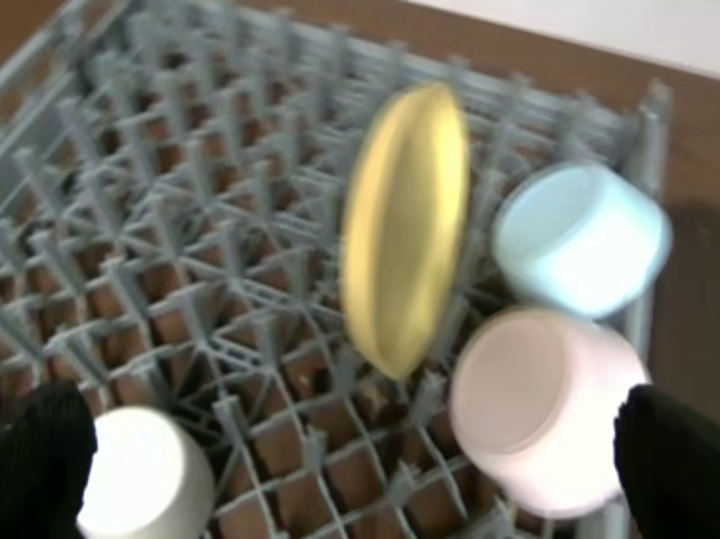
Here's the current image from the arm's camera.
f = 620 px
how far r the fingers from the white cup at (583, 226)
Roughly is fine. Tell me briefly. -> roughly 33 centimeters
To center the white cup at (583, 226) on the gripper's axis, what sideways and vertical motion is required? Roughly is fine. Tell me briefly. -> The gripper should go 14 centimeters right and 12 centimeters down.
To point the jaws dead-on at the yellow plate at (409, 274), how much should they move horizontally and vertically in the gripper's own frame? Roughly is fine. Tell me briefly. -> It's 4 centimeters right and 16 centimeters down.
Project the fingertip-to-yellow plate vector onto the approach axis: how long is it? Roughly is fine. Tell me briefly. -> Something like 29 centimeters.
